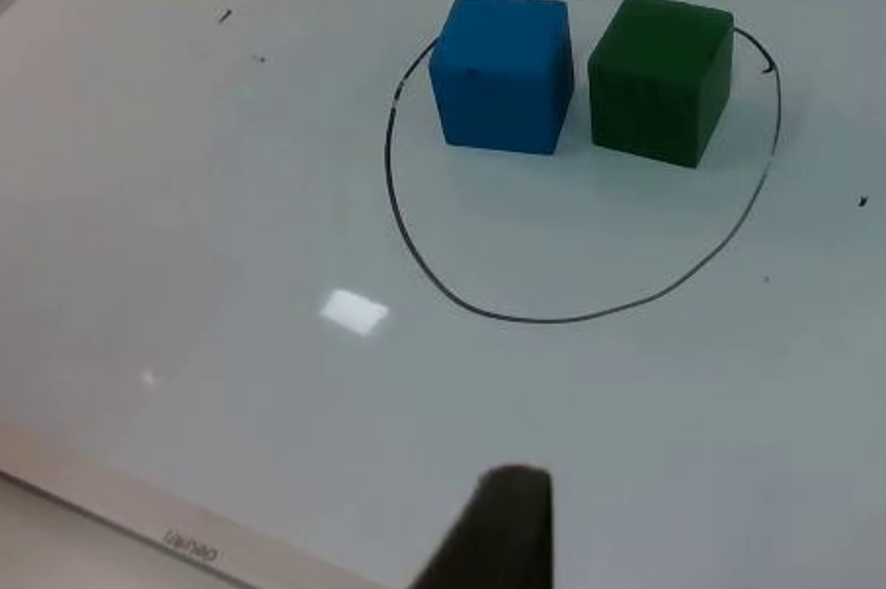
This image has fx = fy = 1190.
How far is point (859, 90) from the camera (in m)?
0.55
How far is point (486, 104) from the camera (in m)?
0.51
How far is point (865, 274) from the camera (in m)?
0.47
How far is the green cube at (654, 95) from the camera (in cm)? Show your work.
Actual size ≈ 6.7 cm
Endpoints: (643, 155), (674, 2)
Size in the image = √((674 − 643)² + (155 − 2)²) = 156 px
Distance from the camera = focal length × actual size ÷ size in the image = 1190 × 6.7 ÷ 156 = 51.1 cm
